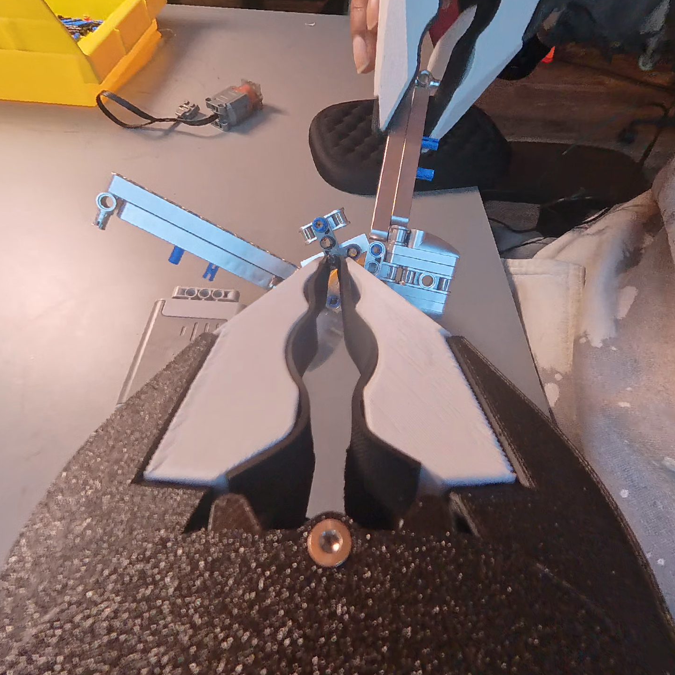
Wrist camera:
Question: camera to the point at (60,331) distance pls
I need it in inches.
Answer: 9.4 in

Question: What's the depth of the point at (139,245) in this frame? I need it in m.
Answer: 0.275 m

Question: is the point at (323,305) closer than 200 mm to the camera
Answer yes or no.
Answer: yes

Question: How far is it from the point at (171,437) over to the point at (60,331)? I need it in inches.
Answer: 8.7 in

